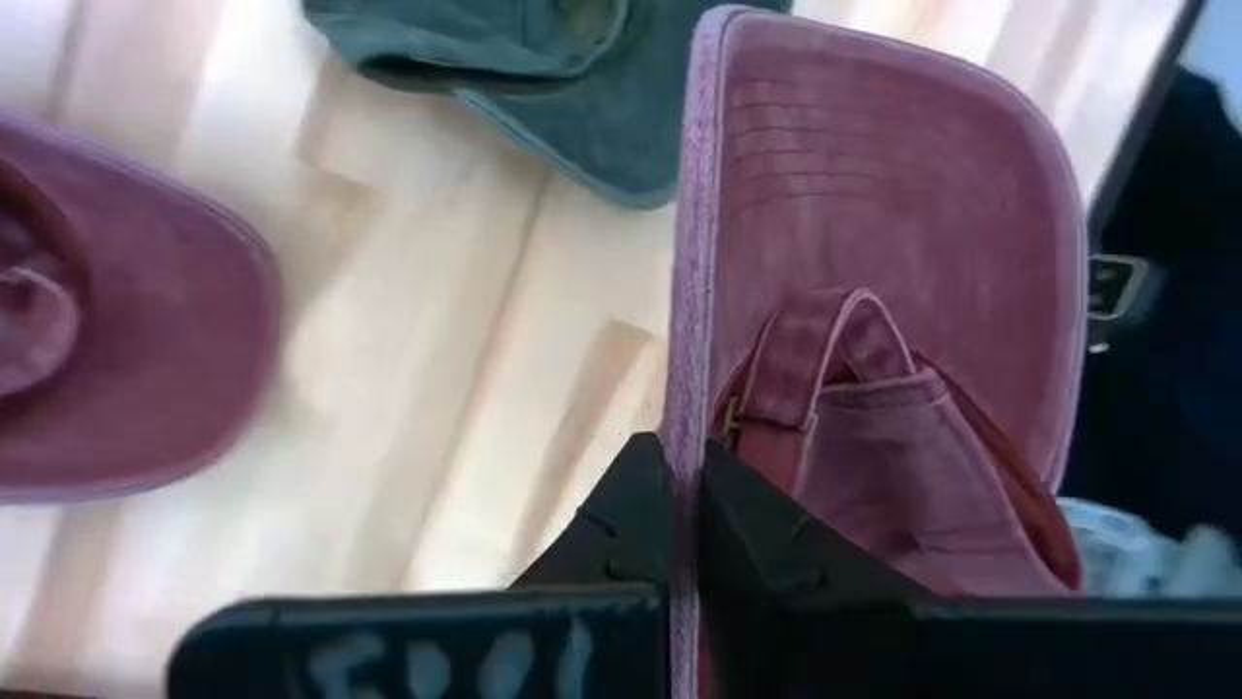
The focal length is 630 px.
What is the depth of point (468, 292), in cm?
34.4
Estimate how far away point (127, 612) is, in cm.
32.5
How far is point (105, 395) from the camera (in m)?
0.28
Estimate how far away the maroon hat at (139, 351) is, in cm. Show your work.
Physical span ≈ 13.7 cm
Opposite edges: (139, 167), (139, 490)
Span in pixels = 490 - 167 = 323 px
Distance = focal length · physical span / span in pixels = 630 · 13.7 / 323 = 26.7 cm
